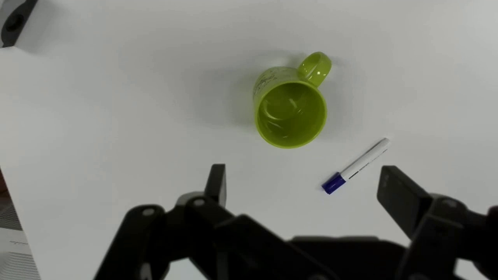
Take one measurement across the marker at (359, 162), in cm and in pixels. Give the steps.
Actual span ~ 12.9 cm
Endpoints: (324, 189), (389, 141)
Span in pixels = sqrt((389 - 324)**2 + (189 - 141)**2) = 81 px
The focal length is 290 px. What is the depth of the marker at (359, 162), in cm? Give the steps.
Depth = focal length * actual span / span in pixels = 290 * 12.9 / 81 = 46.2 cm
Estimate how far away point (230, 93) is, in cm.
42.3
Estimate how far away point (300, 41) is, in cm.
39.4
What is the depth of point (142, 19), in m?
0.38
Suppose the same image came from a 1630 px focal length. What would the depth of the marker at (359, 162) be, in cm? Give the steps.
Depth = focal length * actual span / span in pixels = 1630 * 12.9 / 81 = 259.6 cm
